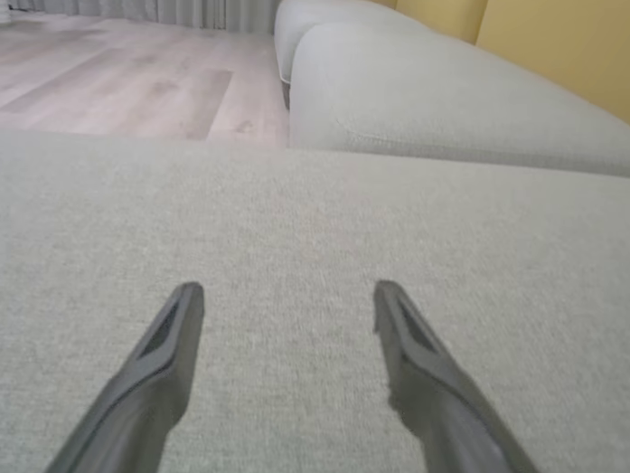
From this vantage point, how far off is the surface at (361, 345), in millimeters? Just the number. 197
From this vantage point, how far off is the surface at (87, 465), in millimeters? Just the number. 58
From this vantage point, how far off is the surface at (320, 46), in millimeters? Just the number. 1156
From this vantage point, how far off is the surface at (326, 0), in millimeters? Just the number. 2173
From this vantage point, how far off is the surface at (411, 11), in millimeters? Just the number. 2263
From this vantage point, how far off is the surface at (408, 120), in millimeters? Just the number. 634
